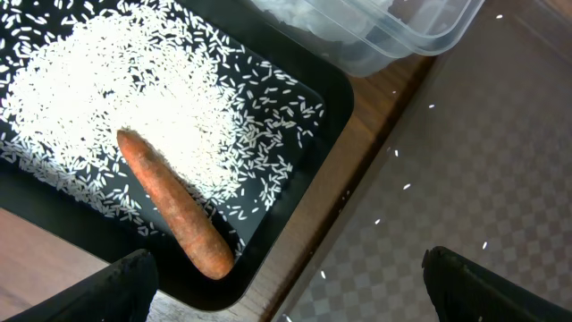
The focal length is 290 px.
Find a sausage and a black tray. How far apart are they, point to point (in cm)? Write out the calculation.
Sausage: pixel (199, 238), depth ≈ 20.2 cm
Black tray: pixel (30, 198), depth ≈ 19.8 cm
Offset across the image ≈ 12.0 cm
Depth offset = 20.2 - 19.8 = 0.4 cm
Total distance = sqrt(offset across the image^2 + depth offset^2) = sqrt(12.0^2 + 0.4^2) = 12.0 cm
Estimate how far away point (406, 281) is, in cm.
24.7
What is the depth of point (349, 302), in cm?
24.1
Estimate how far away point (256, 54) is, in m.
0.23
